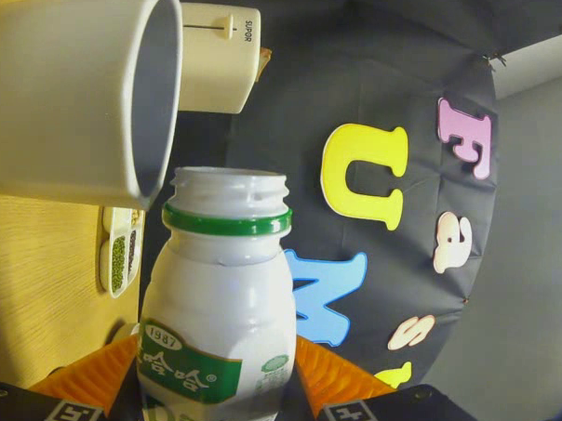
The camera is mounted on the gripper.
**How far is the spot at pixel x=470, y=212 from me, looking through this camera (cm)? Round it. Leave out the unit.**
104

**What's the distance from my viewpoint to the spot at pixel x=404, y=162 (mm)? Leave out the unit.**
914

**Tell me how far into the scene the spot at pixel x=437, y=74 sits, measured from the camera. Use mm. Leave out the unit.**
1014

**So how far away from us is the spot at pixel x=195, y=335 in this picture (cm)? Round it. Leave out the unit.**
8

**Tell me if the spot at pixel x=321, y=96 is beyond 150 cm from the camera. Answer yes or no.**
no

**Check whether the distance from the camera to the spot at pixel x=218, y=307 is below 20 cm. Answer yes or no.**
yes

